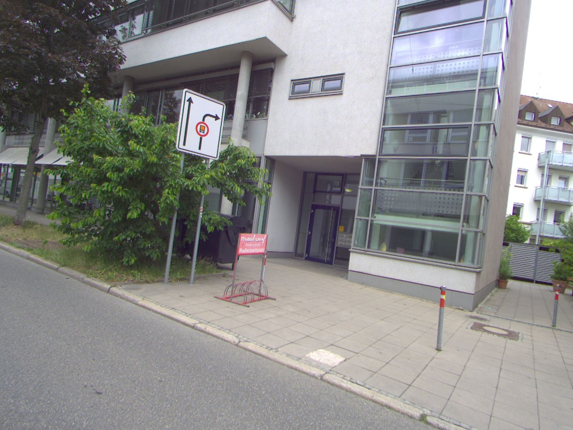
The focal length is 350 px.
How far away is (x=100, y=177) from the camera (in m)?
7.18

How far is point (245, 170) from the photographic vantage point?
819 centimetres

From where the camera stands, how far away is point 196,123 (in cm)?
713

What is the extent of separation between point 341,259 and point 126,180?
41.0 feet

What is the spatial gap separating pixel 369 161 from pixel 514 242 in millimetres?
16417

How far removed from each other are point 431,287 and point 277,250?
6377mm

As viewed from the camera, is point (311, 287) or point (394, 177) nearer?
point (311, 287)

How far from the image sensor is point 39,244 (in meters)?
9.74

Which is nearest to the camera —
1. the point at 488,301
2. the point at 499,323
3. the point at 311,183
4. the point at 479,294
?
the point at 499,323

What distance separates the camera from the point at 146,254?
23.7 ft

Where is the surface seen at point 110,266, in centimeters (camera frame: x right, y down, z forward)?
(-378, 106, 778)

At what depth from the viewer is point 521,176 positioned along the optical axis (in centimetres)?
3400

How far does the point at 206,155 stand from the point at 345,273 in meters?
6.62

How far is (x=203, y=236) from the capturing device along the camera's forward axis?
8.18m

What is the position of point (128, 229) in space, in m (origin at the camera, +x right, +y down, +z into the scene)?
(-3.50, 0.31, 8.02)

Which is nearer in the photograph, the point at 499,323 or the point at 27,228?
the point at 499,323

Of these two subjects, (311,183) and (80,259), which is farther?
(311,183)

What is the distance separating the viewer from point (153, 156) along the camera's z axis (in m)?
6.52

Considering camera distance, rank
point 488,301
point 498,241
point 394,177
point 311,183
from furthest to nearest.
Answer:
point 311,183 → point 498,241 → point 394,177 → point 488,301

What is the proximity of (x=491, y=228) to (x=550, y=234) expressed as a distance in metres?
26.6

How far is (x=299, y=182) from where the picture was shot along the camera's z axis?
579 inches

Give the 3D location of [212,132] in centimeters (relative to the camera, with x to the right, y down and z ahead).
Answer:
(-151, -163, 735)

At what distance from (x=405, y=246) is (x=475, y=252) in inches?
188
